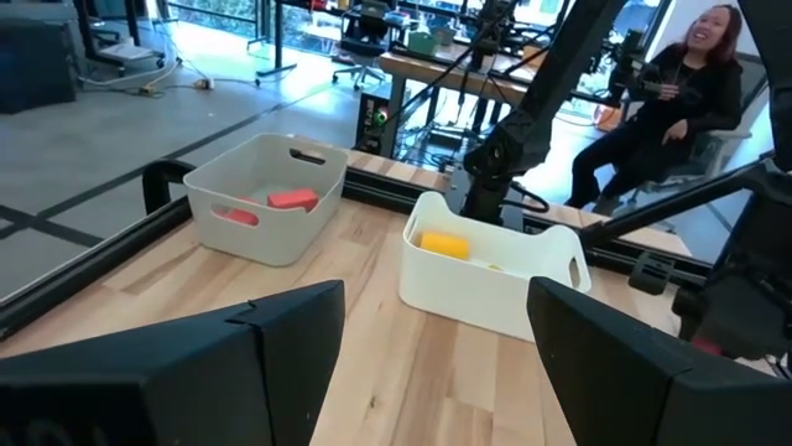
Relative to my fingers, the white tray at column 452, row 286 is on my right.
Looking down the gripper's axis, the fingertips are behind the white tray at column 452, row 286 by twenty-eight centimetres.
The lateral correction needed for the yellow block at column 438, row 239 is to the right.
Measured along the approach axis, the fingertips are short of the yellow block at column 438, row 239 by thirty-nine centimetres.
